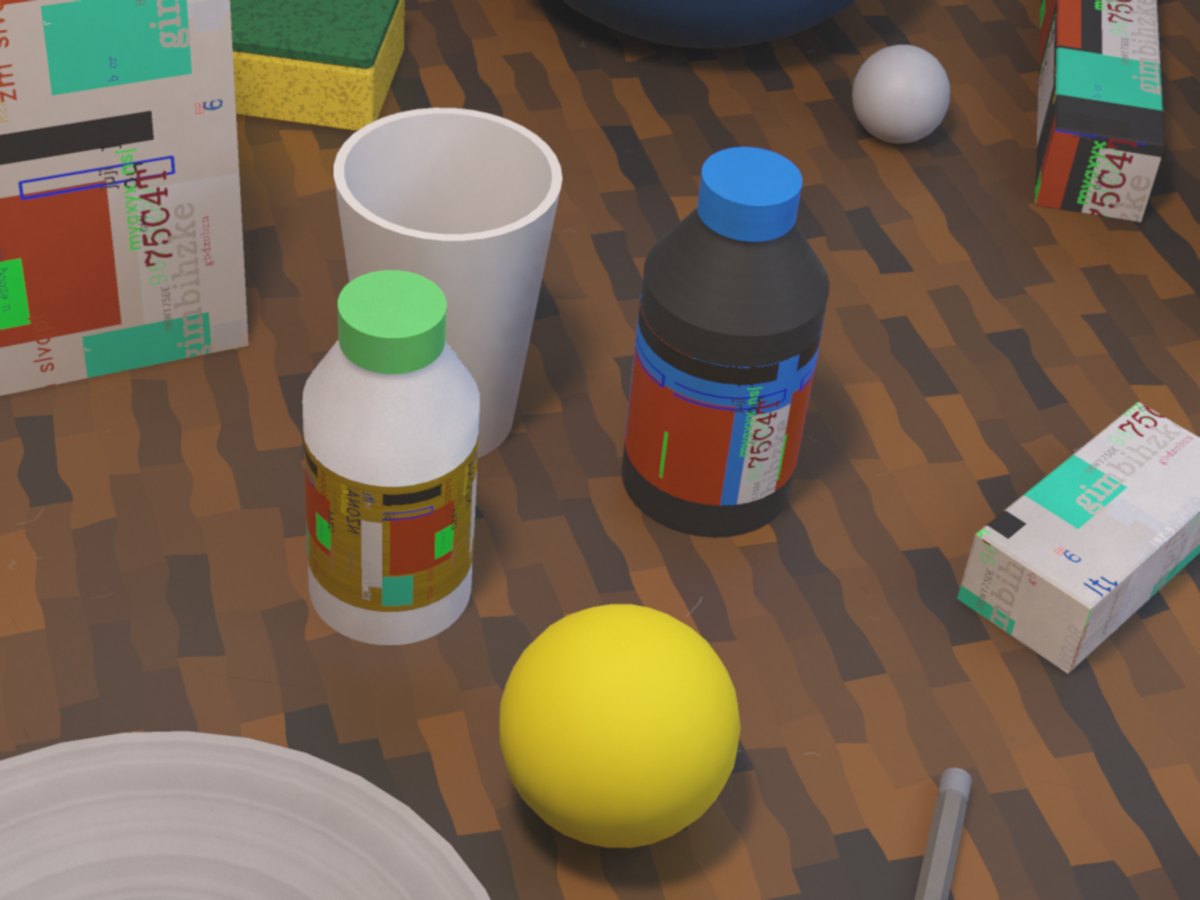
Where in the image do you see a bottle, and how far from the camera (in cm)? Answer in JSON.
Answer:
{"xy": [725, 353], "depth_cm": 61.8}

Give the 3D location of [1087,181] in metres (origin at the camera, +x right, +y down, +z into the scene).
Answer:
(0.193, -0.106, 0.811)

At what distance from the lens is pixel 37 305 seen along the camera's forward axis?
676 mm

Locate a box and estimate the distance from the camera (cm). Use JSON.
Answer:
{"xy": [1090, 539], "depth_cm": 63.9}

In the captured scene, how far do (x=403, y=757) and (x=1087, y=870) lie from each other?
0.199 metres

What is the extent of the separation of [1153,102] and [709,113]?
17.9 cm

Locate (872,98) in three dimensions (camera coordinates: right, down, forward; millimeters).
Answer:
(110, -142, 826)

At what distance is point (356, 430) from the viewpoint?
0.572 metres

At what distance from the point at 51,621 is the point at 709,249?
229mm

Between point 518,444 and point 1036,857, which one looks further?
point 518,444

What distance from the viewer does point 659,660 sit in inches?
21.35

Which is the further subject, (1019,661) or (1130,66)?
(1130,66)

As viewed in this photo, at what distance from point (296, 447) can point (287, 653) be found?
0.092 meters

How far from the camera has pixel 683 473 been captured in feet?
2.147

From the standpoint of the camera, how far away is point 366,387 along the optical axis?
1.866 feet

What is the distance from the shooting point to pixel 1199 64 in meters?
0.914

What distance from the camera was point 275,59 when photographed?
2.649 ft

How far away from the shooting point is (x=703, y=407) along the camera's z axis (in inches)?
24.94

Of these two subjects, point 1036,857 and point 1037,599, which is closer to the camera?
point 1036,857
